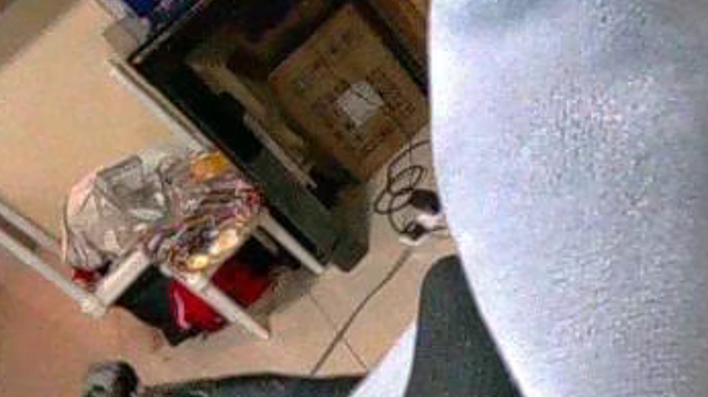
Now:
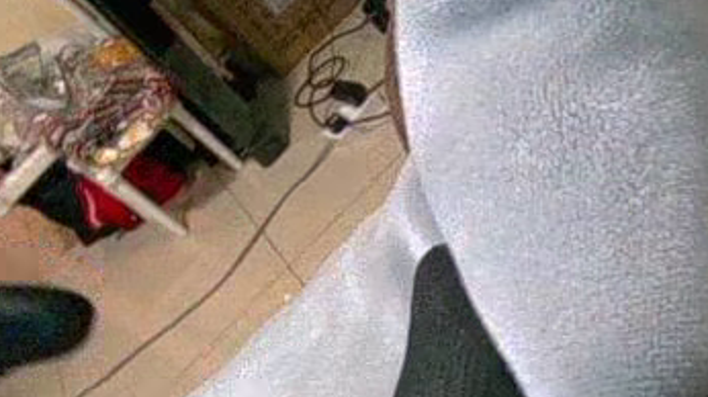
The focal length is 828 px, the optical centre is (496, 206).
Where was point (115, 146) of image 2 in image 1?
[206, 252]
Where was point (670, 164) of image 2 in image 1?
moved
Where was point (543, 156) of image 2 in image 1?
moved
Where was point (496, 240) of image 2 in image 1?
moved
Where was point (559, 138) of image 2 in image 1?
moved
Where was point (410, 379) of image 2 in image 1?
on the gripper
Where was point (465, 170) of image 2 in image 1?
moved
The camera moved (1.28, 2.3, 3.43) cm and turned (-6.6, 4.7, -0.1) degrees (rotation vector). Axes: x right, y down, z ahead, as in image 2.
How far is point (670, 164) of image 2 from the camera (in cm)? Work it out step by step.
Same point in image 1: it moved, so can't triangulate
Depth by eye ~ 6.3 cm
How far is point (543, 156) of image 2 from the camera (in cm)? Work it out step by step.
Same point in image 1: it moved, so can't triangulate
Depth by eye ~ 6.5 cm
